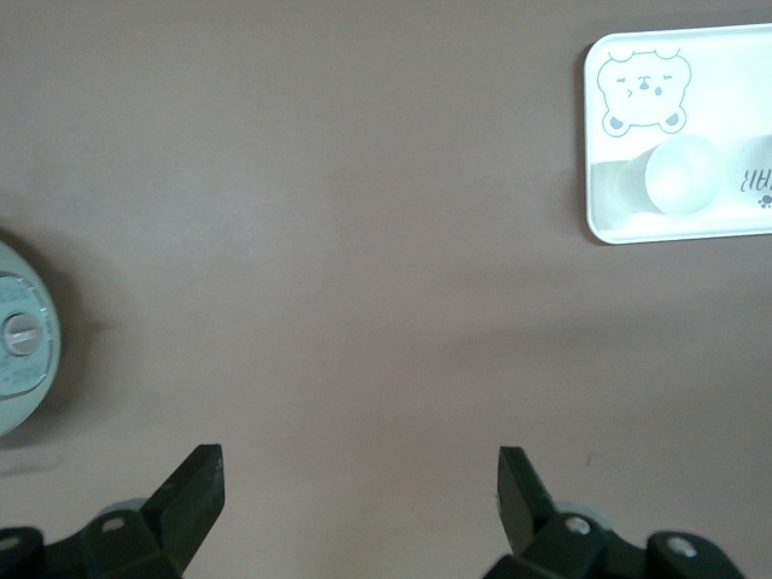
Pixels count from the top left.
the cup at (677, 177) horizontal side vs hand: right
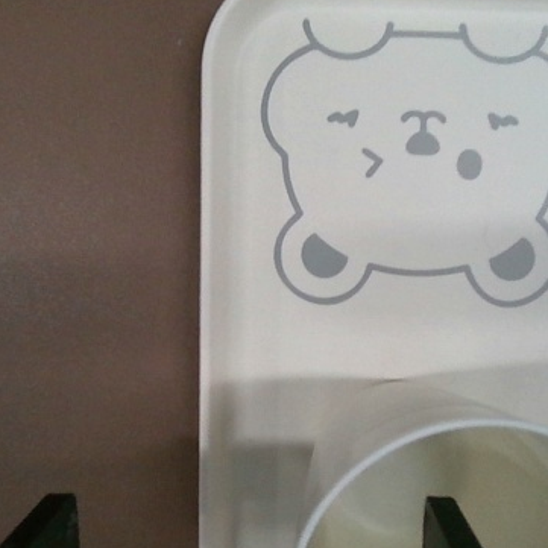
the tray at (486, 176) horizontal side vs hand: right
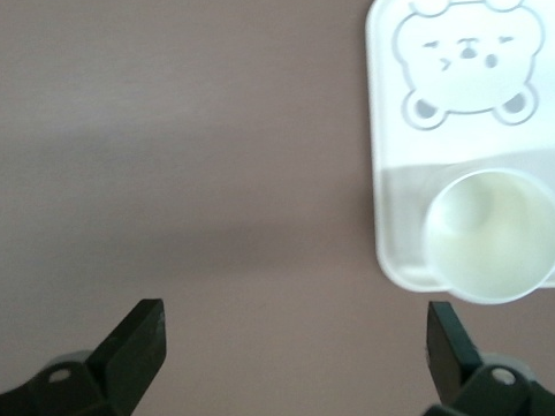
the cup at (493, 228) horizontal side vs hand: right
